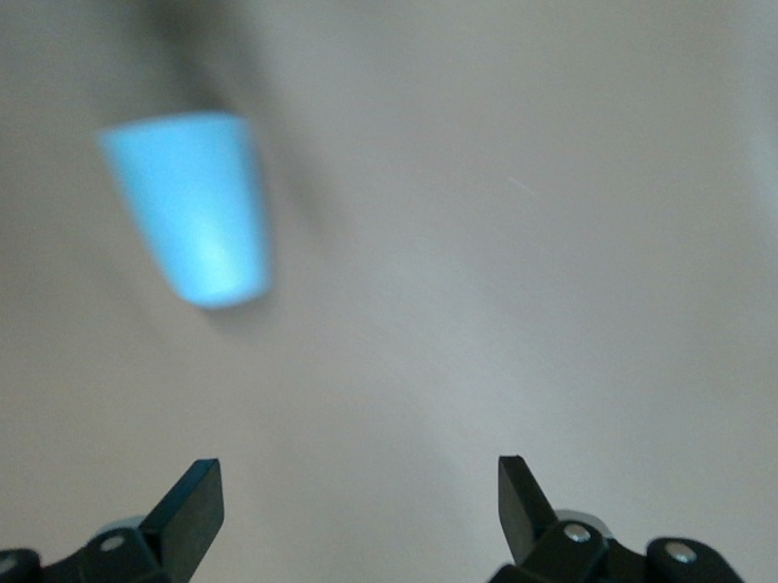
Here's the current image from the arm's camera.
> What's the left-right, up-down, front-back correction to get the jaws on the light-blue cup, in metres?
0.099 m left, 0.116 m up, 0.103 m forward
